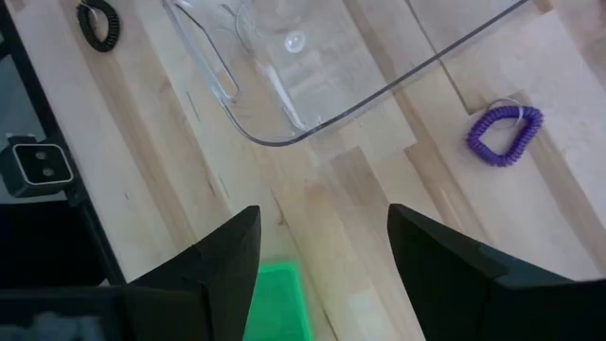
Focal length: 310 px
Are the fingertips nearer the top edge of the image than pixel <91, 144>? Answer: No.
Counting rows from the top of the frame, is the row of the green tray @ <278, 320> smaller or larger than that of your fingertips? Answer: Larger.
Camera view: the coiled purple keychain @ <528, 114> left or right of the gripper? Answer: Right.
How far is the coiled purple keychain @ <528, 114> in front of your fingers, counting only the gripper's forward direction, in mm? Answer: 135 mm.
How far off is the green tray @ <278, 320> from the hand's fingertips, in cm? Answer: 19.9 cm.
